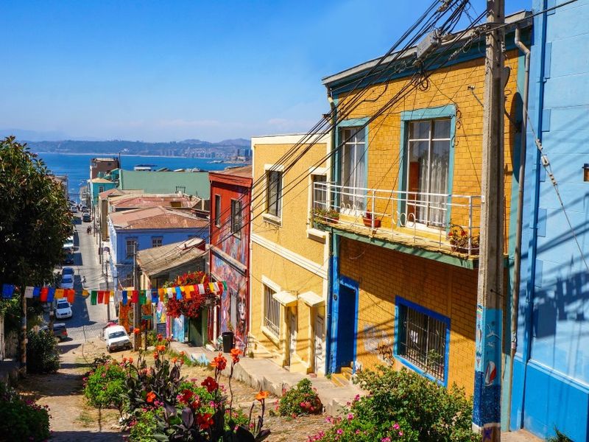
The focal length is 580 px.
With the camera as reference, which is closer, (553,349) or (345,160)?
(553,349)

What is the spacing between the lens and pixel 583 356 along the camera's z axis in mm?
7977

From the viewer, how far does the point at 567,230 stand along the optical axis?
26.8 ft

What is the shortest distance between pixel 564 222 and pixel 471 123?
7.83 feet

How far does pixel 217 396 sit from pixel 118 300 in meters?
17.1

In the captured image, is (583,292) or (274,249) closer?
(583,292)

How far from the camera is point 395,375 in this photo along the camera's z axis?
8148 millimetres

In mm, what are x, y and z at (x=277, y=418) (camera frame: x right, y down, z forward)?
(-368, 4190, 12273)

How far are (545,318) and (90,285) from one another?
182 feet

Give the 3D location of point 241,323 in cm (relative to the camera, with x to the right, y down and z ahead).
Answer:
(-201, 390, 2205)

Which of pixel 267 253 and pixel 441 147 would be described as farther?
pixel 267 253

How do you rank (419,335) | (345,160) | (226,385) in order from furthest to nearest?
(226,385) > (345,160) > (419,335)

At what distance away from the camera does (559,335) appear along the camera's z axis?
8344 millimetres

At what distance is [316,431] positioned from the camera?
1073 cm

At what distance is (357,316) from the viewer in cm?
1391

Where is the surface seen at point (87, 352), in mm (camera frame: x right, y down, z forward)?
(-11130, 7058, 30984)

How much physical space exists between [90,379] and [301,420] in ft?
19.5

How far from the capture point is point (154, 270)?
100 feet

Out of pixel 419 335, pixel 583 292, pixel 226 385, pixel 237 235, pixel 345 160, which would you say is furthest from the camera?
pixel 237 235

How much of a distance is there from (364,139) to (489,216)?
710 cm

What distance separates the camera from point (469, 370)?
10000 mm

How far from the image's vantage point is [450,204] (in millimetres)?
8938

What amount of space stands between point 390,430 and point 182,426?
9.07ft
